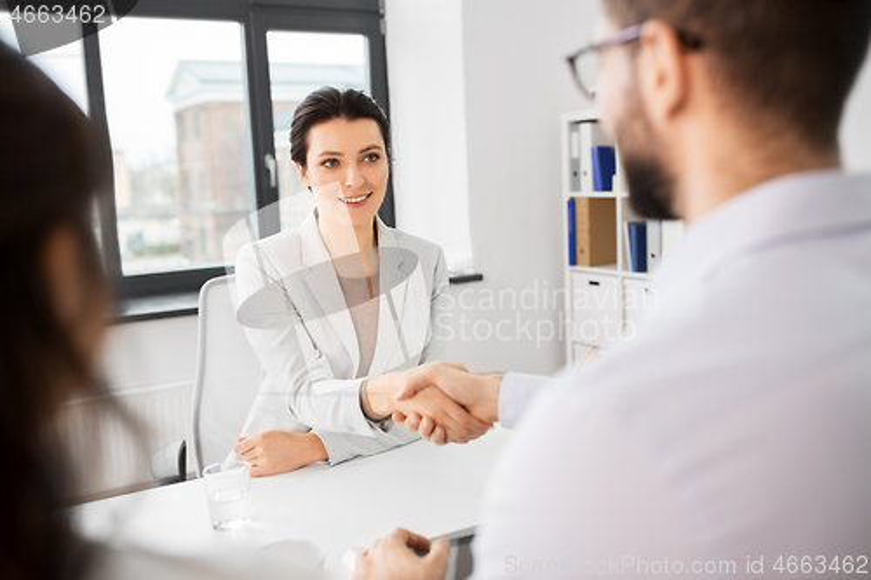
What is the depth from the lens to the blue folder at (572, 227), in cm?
334.8
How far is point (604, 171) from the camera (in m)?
3.150
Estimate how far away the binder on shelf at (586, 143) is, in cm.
320.3
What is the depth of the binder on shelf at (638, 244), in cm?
305.1
